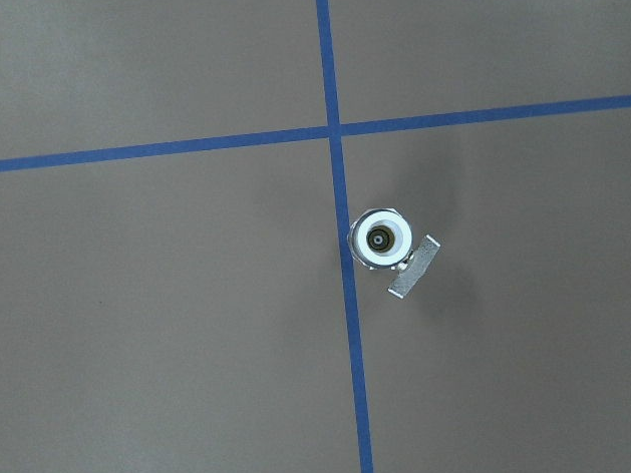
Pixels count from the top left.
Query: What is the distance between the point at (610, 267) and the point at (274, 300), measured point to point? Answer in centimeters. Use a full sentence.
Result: The point at (610, 267) and the point at (274, 300) sit about 27.1 cm from each other.
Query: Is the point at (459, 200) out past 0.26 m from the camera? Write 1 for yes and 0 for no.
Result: 1
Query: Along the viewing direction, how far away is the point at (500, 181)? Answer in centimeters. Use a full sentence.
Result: In camera coordinates, the point at (500, 181) has a depth of 38.4 cm.
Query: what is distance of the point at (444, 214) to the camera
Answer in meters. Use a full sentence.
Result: The distance from the camera to the point at (444, 214) is 0.387 m.
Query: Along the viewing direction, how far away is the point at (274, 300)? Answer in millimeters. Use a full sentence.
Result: The point at (274, 300) appears at a camera distance of 398 mm.
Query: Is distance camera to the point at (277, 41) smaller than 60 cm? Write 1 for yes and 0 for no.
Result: 1
